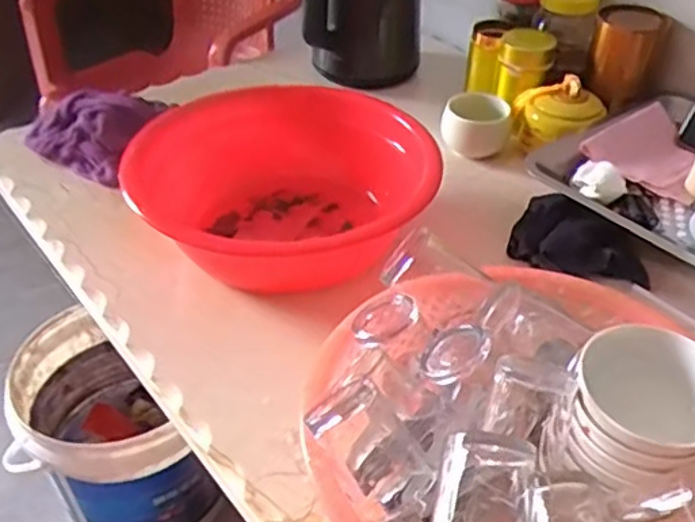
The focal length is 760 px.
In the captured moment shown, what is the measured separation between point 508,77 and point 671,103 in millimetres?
191

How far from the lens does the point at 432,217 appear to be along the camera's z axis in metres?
0.871

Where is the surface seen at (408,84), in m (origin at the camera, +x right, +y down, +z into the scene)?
(0.088, -0.255, 1.096)

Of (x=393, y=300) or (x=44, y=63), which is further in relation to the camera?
(x=44, y=63)

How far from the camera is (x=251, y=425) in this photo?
0.602m

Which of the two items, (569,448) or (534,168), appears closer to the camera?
(569,448)

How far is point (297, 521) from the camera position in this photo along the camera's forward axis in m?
0.540

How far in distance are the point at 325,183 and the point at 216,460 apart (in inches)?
14.24

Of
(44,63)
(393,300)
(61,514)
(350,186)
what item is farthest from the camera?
(44,63)

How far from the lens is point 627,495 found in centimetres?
44.0

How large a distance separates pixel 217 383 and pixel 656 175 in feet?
1.614

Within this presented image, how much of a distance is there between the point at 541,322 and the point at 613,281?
19.8 centimetres

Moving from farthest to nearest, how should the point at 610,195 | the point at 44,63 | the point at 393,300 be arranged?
the point at 44,63, the point at 610,195, the point at 393,300

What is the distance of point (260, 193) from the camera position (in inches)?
32.27

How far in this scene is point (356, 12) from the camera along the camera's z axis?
989mm

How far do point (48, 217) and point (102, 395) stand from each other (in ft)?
1.244

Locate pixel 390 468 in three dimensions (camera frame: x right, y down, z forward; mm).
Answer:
(30, 142, 519)

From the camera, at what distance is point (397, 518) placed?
17.12 inches

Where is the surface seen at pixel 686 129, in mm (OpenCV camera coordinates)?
(381, -148, 848)

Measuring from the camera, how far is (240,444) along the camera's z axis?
1.921 ft

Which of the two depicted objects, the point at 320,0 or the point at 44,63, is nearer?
the point at 320,0

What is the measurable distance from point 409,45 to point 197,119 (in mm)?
396

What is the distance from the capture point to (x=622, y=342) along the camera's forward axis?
48.6 cm
